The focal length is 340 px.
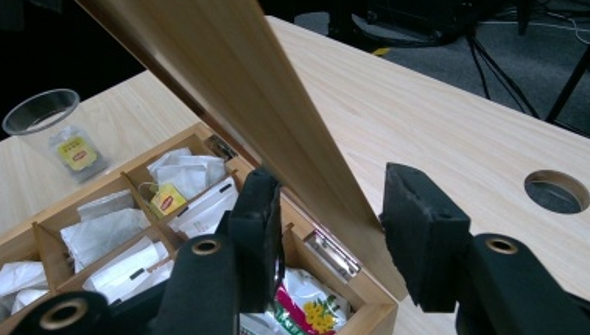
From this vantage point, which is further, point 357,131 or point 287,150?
point 357,131

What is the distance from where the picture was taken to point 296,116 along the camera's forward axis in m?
0.060

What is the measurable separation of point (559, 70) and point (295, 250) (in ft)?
5.462

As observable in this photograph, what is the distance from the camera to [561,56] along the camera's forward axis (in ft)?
4.740

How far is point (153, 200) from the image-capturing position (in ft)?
0.896

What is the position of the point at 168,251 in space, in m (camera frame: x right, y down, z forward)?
(-0.082, 0.055, 0.222)

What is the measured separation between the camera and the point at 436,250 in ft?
0.233

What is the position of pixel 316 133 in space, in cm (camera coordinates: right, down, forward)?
(0.4, -0.7, 6.5)

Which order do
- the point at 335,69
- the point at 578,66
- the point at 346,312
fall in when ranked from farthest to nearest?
the point at 578,66, the point at 335,69, the point at 346,312

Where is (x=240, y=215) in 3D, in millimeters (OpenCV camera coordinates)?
(-12, 10, 73)

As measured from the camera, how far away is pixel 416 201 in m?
0.078

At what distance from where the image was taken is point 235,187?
26.2 cm

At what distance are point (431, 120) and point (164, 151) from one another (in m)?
0.283

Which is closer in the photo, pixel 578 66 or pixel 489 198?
pixel 489 198

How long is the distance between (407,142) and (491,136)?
87mm

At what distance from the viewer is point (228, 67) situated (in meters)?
0.050

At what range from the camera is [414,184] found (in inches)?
3.36

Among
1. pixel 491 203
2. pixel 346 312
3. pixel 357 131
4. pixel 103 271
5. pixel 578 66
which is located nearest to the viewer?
pixel 346 312

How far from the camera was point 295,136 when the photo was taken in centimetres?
6.3

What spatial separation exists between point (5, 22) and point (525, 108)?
4.929ft

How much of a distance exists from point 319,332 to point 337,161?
14.8cm

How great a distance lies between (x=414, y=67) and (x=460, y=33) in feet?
1.005
